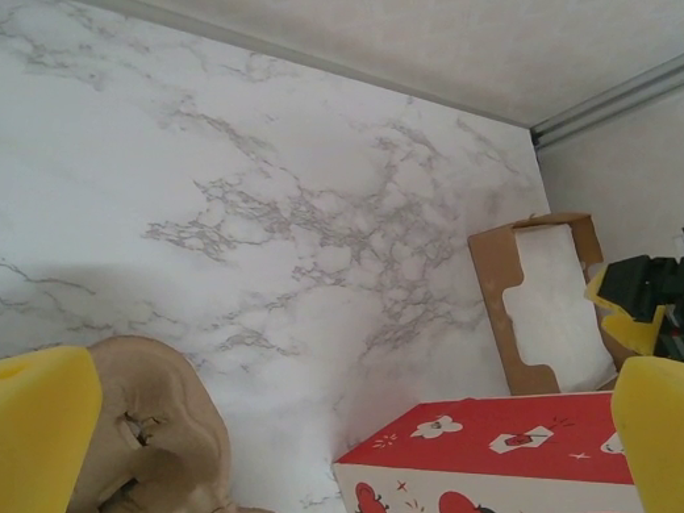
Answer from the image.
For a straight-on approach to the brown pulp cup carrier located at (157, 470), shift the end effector 4.4 in to the left and 7.4 in down.
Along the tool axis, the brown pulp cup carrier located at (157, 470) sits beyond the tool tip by 4.2 in.
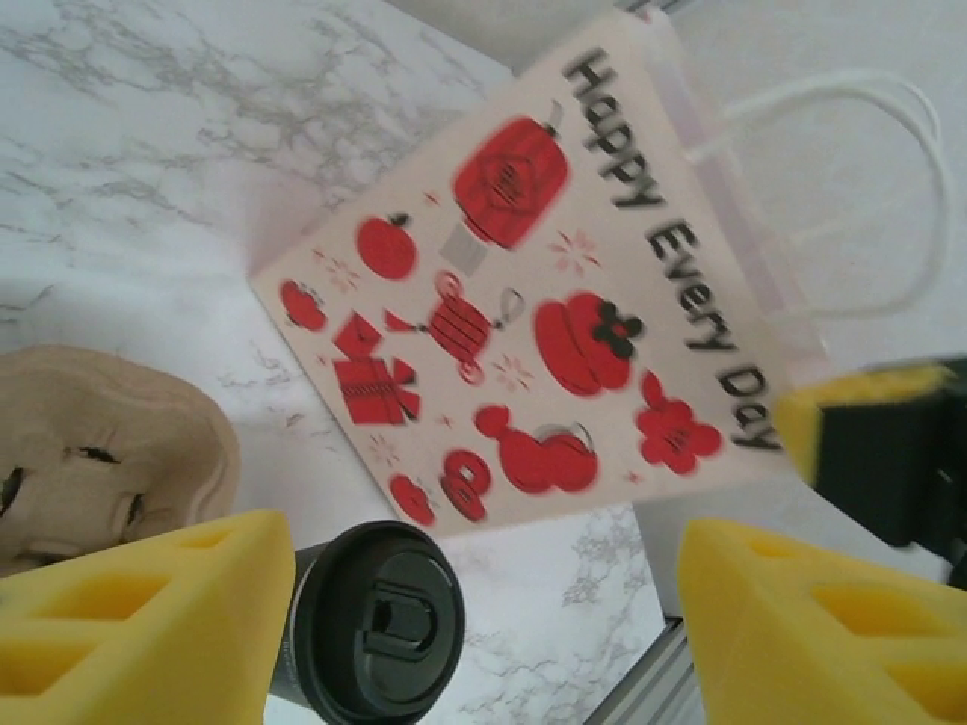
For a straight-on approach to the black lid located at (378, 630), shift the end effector 1.7 in to the left and 5.5 in down.
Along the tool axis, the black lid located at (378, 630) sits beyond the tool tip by 3.3 in.
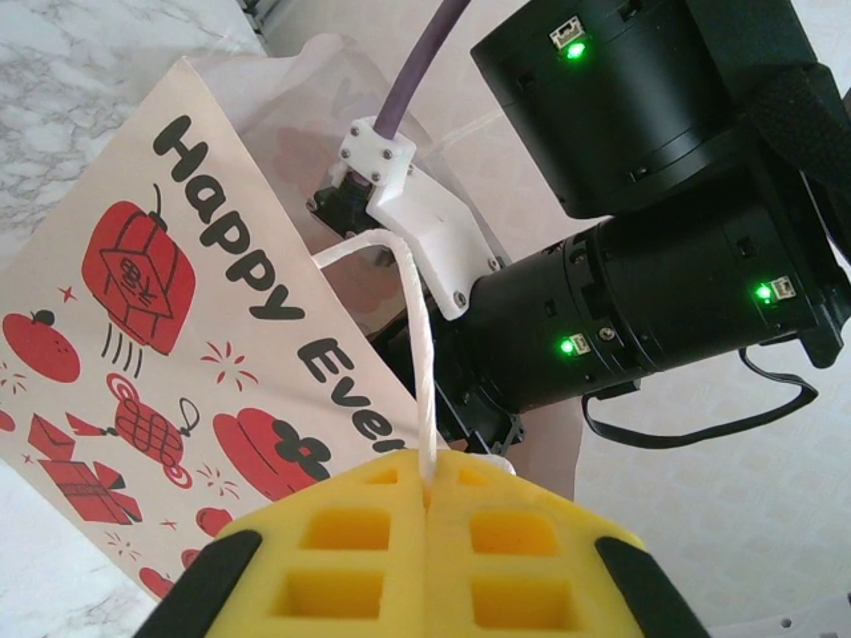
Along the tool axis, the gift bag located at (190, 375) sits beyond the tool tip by 3.5 in.
